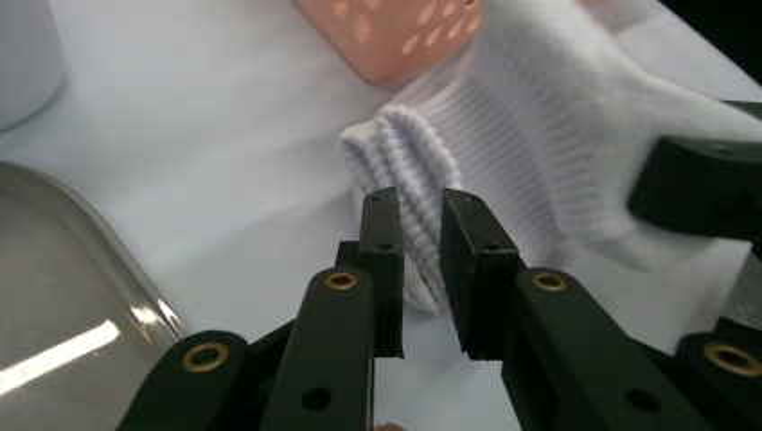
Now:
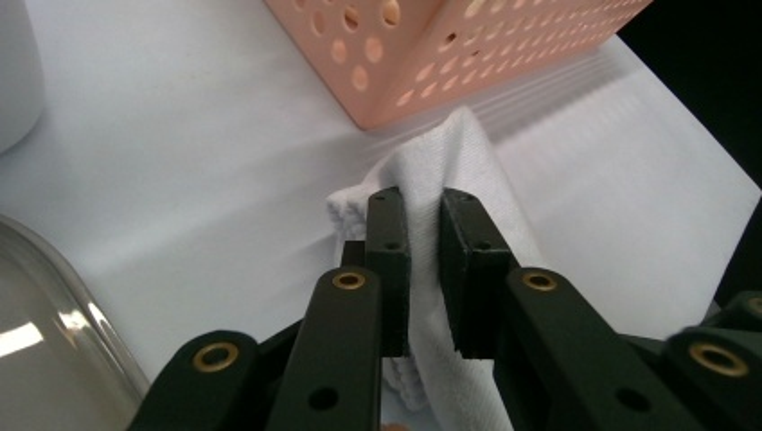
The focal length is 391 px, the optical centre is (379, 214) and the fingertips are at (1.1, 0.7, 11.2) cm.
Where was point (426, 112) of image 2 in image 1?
[434, 61]
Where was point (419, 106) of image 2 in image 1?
[426, 56]
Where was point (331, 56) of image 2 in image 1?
[333, 12]
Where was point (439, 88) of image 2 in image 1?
[444, 35]
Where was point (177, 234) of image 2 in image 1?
[195, 185]
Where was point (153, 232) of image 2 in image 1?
[173, 184]
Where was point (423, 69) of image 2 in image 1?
[424, 9]
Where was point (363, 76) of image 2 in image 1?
[366, 26]
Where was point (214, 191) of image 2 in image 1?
[228, 145]
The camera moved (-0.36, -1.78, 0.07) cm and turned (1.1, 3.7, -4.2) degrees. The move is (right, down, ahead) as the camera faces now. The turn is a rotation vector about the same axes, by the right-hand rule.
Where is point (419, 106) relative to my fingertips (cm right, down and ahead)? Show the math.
Match in image 1: (426, 56)
Lens distortion: small
Without the rotation = (426, 56) rotated by (-1.1, -3.7, 4.2) degrees = (411, 69)
Shift in y = 69 - 106 = -37 px
Pixels from centre = 69 - 214 = -145 px
Depth = (focal length * move down - pixels from centre * move ahead) / shift = (391 * (-1.78) - (-145) * 0.07) / (-37) = (-695.98 - (-10.15)) / (-37) = -685.83 / (-37) = 18.5 cm
Right of the camera = (x - centre x) * depth / focal length = (419 - 379) * 18.5 / 391 = 1.9 cm
Down from the camera = (y - centre y) * depth / focal length = (106 - 214) * 18.5 / 391 = -5.1 cm
Offset = (right, down, depth) - fingertips = (1.9, -5.1, 18.5) - (1.1, 0.7, 11.2) = (0.8, -5.8, 7.3) cm
Between the fingers? no
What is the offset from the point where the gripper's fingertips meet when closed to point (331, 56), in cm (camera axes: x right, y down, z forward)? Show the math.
Match in image 1: (333, 12)
Lens distortion: small
Without the rotation = (333, 12) rotated by (-1.1, -3.7, 4.2) degrees = (322, 16)
Shift in y = 16 - 56 = -40 px
Pixels from centre = 16 - 214 = -198 px
Depth = (focal length * move down - pixels from centre * move ahead) / shift = (391 * (-1.78) - (-198) * 0.07) / (-40) = (-695.98 - (-13.86)) / (-40) = -682.12 / (-40) = 17.1 cm
Right of the camera = (x - centre x) * depth / focal length = (331 - 379) * 17.1 / 391 = -2.1 cm
Down from the camera = (y - centre y) * depth / focal length = (56 - 214) * 17.1 / 391 = -6.9 cm
Offset = (right, down, depth) - fingertips = (-2.1, -6.9, 17.1) - (1.1, 0.7, 11.2) = (-3.2, -7.6, 5.9) cm
Between the fingers? no
